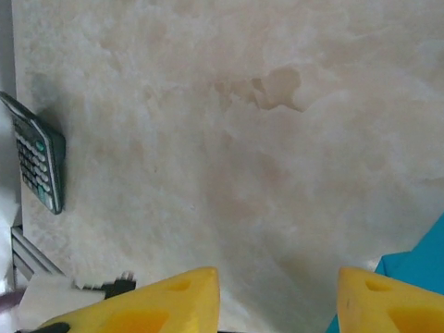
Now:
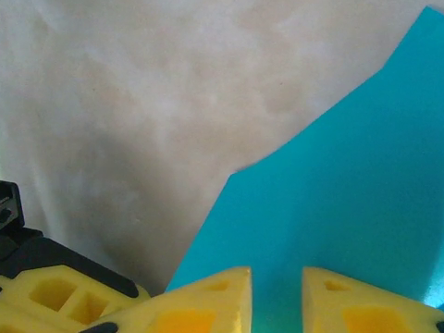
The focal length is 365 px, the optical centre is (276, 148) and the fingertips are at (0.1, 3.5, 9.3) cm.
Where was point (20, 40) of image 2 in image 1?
[214, 146]
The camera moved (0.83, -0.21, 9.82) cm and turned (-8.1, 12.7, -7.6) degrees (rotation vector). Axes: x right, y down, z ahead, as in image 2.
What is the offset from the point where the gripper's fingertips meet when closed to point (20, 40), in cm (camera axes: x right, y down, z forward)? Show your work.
Match in image 1: (214, 146)
Lens distortion: small
Without the rotation = (214, 146) rotated by (8.1, -12.7, 7.6) degrees = (129, 78)
Disparity in x = 129 − 20 = 109 px
Pixels from centre = 129 − 276 = -147 px
Depth = (focal length × move right − pixels from centre × move ahead) / disparity = (365 × 0.83 − (-147) × 9.82) / 109 = (302.95 − (-1443.54)) / 109 = 1746.49 / 109 = 16.0 cm
Right of the camera ≈ -11.4 cm
Down from the camera ≈ -4.8 cm
From the fingertips = (right, down, depth) − fingertips = (-11.4, -4.8, 16.0) − (0.1, 3.5, 9.3) = (-11.5, -8.3, 6.7) cm
Between the fingers? no
